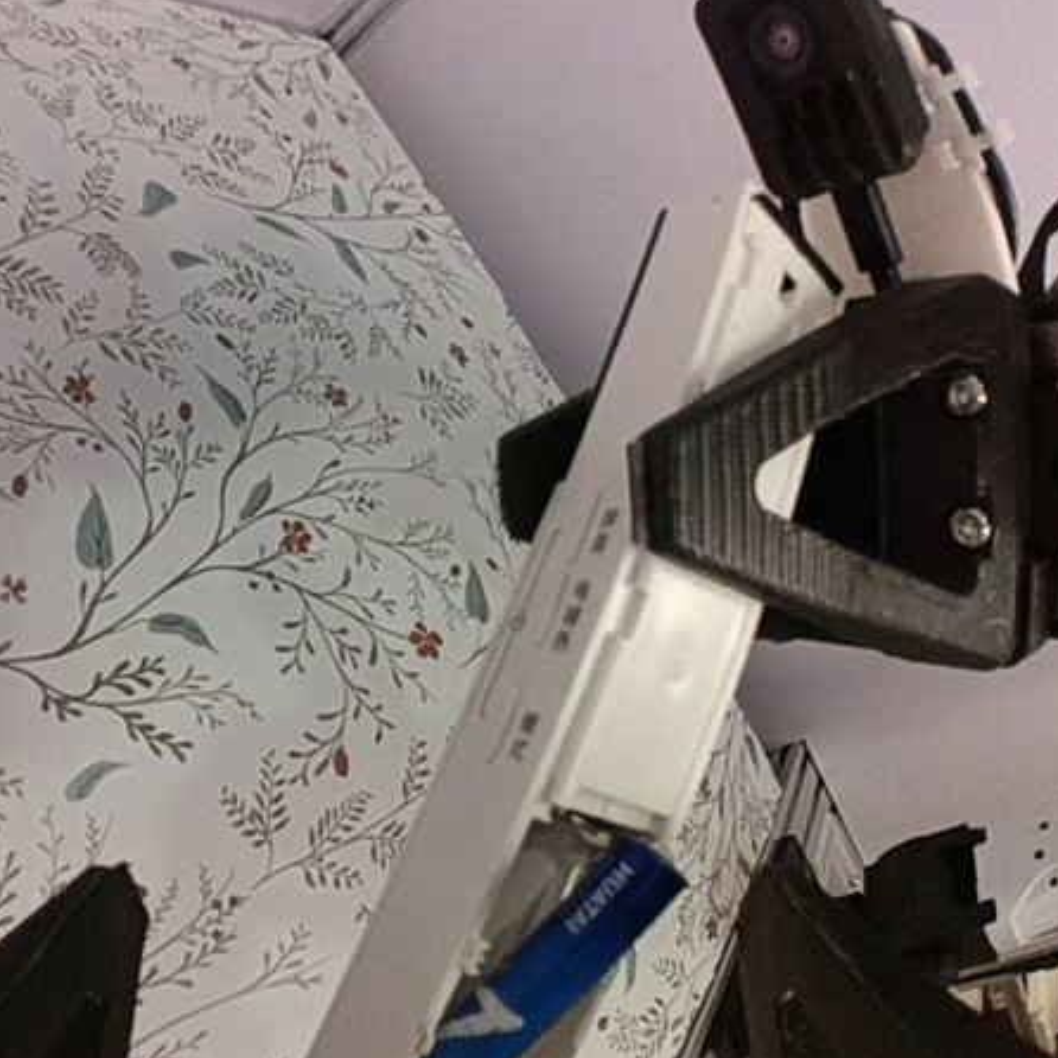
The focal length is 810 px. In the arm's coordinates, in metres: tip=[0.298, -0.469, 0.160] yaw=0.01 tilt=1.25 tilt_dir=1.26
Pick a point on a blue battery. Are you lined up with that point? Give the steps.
Blue battery: at (570, 954)
Spot straight below the gripper: (441, 924)
Error right in the picture: about 0.006 m
Error up in the picture: about -0.005 m
Picture right, in the arm's axes = (cos(yaw), sin(yaw)) = (cos(0.01), sin(0.01)) = (1.000, 0.010)
Picture up, in the arm's axes = (-sin(yaw), cos(yaw)) = (-0.010, 1.000)
Move = error right * picture right + error up * picture up = 0.006 * (1.000, 0.010) + (-0.005) * (-0.010, 1.000) = (0.006, -0.005) m
Goal = tip + move = (0.298, -0.469) + (0.006, -0.005) = (0.304, -0.474) m
Length of the move = sqrt(0.006^2 + (-0.005)^2) = 0.008 m
Lined up (within 0.02 m)? 0.008 < 0.02, so yes
